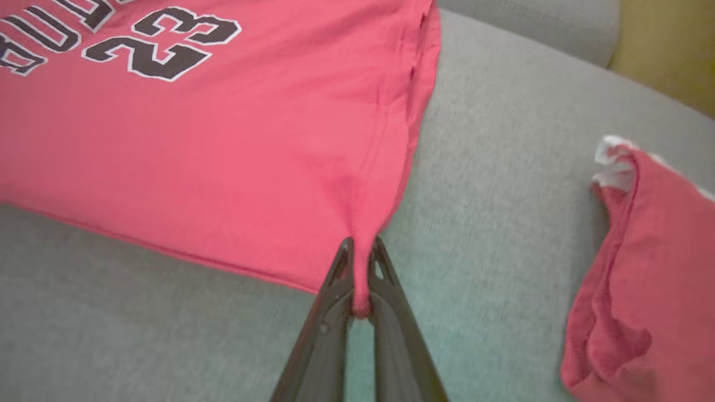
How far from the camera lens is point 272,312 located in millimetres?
142

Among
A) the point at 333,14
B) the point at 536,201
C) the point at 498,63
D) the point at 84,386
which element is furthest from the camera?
the point at 498,63

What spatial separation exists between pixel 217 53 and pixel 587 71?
327 millimetres

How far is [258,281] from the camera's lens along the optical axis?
0.15 metres

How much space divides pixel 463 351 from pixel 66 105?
10.87 inches

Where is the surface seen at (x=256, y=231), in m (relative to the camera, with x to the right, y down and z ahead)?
(-0.052, 0.005, 0.142)

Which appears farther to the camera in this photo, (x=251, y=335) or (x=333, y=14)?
(x=333, y=14)

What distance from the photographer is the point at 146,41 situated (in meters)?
0.19

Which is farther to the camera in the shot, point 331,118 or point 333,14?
point 333,14

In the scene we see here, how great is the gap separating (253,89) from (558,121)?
22.5cm

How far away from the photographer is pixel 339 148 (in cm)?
15.9

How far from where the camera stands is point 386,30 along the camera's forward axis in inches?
8.23

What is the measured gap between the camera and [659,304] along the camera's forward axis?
0.407 feet

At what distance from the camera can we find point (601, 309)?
0.14 metres

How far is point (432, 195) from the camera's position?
0.559 ft

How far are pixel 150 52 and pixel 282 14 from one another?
9.9cm

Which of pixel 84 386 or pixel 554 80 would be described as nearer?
pixel 84 386

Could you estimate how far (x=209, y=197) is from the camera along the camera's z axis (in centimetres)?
14.7

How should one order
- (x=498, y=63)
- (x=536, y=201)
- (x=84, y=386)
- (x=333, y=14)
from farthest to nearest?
(x=498, y=63)
(x=333, y=14)
(x=536, y=201)
(x=84, y=386)

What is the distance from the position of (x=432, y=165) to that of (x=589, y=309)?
119 mm

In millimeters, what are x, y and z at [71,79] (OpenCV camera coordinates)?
(-187, -94, 169)

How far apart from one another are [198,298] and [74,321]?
0.217 feet

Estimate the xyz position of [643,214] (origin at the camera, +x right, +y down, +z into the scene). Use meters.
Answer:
(0.144, -0.004, 0.133)
